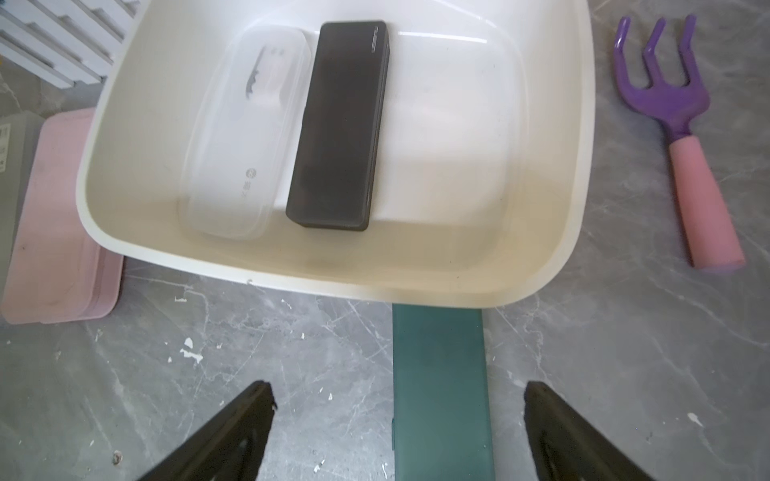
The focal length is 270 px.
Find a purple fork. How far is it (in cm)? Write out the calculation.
Pixel: (672, 104)
Edges: (652, 32), (700, 269)
Apparent size = sqrt((700 - 652)^2 + (269 - 32)^2) = 242 px
True size: about 21.1 cm
Distance = focal length * true size / apparent size = 270 * 21.1 / 242 = 23.5 cm
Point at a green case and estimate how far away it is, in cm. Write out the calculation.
Pixel: (442, 429)
Edges: (394, 392), (487, 392)
Apparent size = 487 - 394 = 93 px
True size: about 6.8 cm
Distance = focal length * true size / apparent size = 270 * 6.8 / 93 = 19.7 cm
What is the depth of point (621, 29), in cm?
25.3
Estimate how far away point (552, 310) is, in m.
0.225
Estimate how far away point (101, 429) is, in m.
0.245
